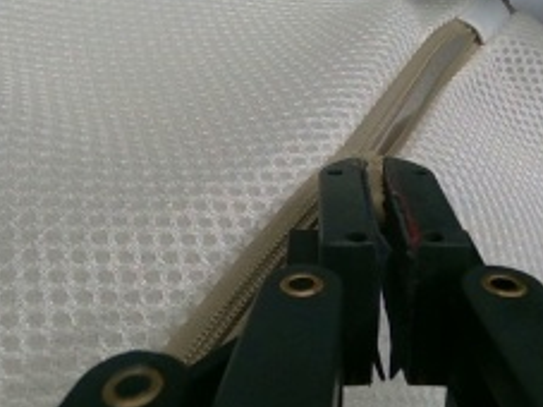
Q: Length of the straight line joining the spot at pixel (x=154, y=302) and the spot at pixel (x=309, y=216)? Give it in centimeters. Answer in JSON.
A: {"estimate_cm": 4.2}
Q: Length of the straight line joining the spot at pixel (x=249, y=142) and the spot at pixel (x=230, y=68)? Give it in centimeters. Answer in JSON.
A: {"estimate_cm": 4.4}
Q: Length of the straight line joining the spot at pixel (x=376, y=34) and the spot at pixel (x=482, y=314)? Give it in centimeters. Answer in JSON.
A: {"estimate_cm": 16.1}
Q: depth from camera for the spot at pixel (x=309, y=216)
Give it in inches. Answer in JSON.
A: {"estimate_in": 5.1}
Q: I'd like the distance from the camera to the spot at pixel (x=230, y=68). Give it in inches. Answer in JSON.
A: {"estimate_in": 7.2}
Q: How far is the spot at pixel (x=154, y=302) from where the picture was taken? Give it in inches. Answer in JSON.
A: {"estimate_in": 4.3}
